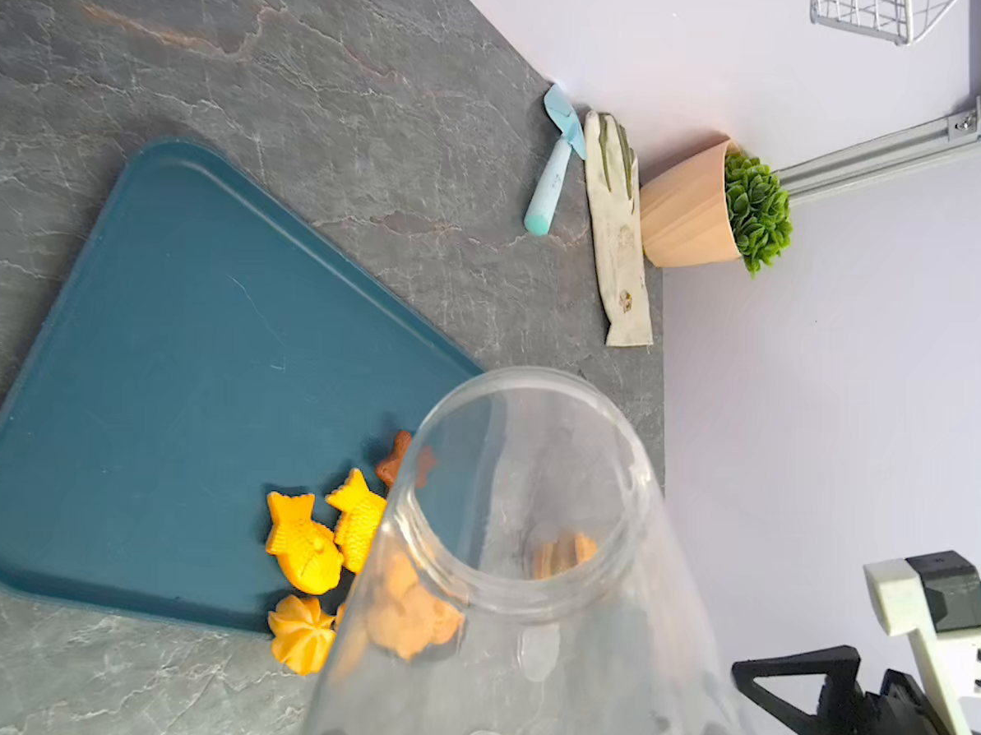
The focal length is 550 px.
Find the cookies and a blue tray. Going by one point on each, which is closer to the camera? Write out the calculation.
Cookies: at (312, 538), depth ≈ 32.2 cm
Blue tray: at (157, 368), depth ≈ 27.5 cm
Comparison: 27.5 < 32.2
Answer: blue tray
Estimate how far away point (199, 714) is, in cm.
28.6
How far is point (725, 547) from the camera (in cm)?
79.4
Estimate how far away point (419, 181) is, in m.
0.424
